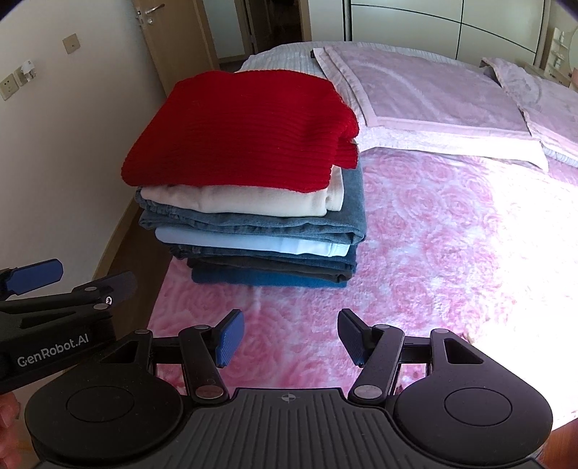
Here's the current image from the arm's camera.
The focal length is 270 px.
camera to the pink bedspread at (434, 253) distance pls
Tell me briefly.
Somewhere near 0.502 m.
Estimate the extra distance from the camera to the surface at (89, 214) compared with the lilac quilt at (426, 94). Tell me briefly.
The surface at (89, 214) sits 0.458 m further back.
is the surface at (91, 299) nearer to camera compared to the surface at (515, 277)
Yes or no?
Yes
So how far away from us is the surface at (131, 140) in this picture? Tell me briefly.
That's 1.231 m.
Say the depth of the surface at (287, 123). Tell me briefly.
Around 0.257 m.
